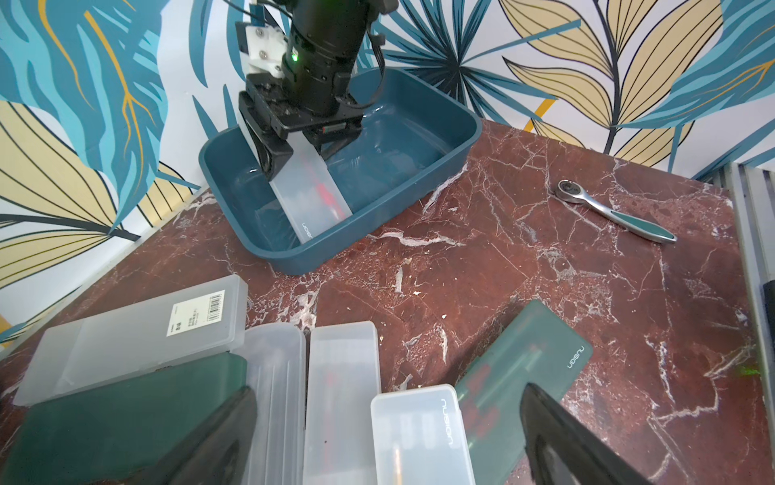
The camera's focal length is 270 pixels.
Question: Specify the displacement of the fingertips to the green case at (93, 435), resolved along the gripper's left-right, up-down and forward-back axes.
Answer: Left: 251 millimeters / down: 155 millimeters / forward: 74 millimeters

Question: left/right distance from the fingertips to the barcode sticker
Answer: Left: 196 millimeters

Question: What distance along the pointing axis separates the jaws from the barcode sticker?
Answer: 157 millimeters

